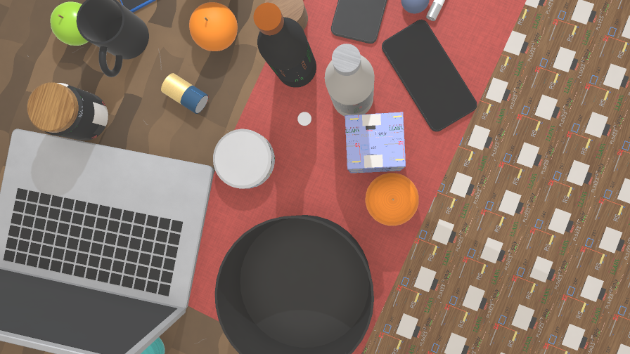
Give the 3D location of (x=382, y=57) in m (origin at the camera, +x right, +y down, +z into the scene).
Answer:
(0.097, -0.173, 0.795)

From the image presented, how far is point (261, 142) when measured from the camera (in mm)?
773

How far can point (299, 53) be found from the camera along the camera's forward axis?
2.176 ft

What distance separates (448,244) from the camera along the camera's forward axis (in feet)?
5.333

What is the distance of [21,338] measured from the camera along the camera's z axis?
62.0cm

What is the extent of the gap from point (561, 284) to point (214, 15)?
4.293ft

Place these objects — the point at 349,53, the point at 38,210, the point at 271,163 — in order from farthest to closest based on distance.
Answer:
1. the point at 38,210
2. the point at 271,163
3. the point at 349,53

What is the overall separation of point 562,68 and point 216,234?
1.252 meters

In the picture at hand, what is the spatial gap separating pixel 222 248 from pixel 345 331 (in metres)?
0.216

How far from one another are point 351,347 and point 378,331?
99.4 centimetres

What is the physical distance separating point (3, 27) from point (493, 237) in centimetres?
132.9

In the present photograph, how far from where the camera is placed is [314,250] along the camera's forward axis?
0.791 meters

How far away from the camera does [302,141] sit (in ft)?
2.632

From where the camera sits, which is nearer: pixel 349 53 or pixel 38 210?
pixel 349 53

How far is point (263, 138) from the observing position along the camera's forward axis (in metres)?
0.776

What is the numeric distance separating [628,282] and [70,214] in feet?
4.904

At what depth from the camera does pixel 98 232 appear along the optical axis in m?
0.815

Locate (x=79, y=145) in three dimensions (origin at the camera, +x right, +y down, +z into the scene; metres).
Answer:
(-0.355, -0.048, 0.824)

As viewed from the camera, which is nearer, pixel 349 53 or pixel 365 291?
pixel 349 53

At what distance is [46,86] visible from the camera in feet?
2.426

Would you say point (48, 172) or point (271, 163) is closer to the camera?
point (271, 163)

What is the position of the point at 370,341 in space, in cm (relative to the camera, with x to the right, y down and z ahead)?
(16.5, 49.1, 163.9)

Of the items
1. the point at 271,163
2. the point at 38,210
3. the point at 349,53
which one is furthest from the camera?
the point at 38,210
